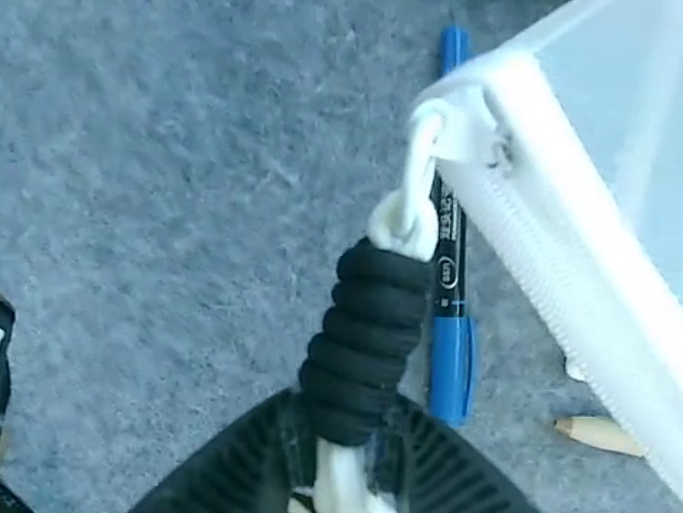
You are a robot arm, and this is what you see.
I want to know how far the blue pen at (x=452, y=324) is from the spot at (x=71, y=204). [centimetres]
Best guess: 14.4 centimetres.
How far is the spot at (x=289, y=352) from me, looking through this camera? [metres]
Close to 0.241 metres.
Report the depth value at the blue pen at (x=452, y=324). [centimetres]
23.1 centimetres.
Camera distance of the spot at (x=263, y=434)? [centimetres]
Around 11.0 centimetres.
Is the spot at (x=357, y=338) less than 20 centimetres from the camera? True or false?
True
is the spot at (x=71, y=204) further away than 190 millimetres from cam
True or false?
True
